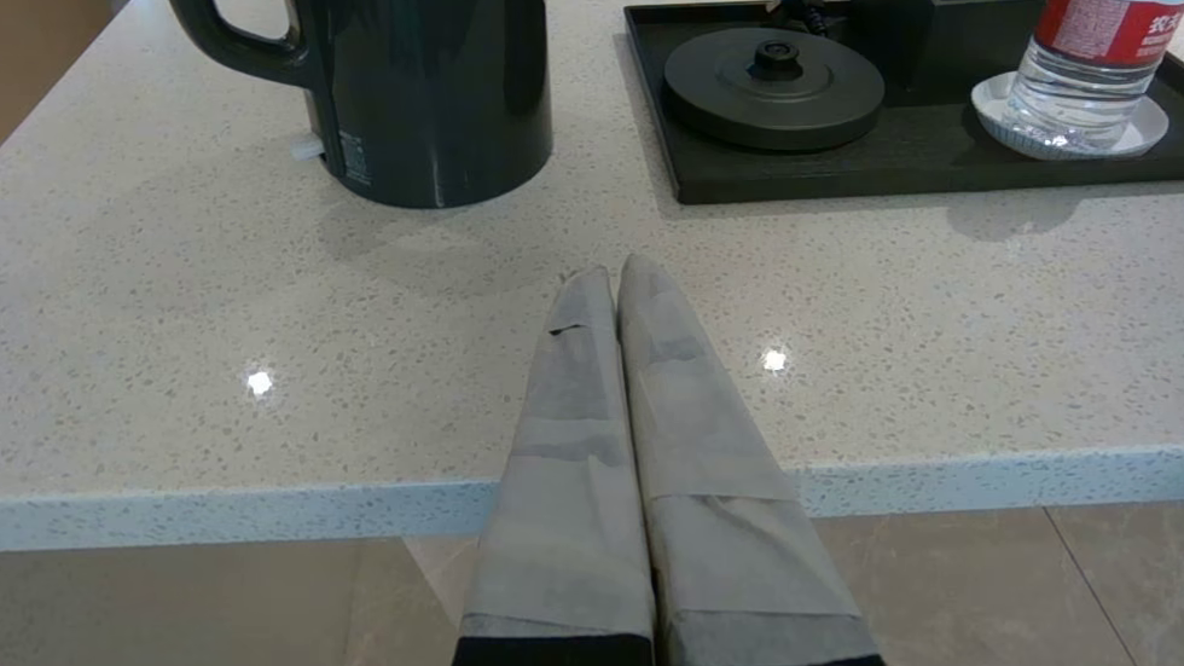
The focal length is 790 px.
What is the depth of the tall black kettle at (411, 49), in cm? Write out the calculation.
Real span ≈ 17.8 cm
Edge pixels: (199, 49), (547, 49)
Apparent span = 547 − 199 = 348 px
Depth = focal length × real span / apparent span = 790 × 17.8 / 348 = 40.4 cm
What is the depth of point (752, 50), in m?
0.54
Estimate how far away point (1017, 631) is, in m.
1.13
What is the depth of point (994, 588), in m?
1.18
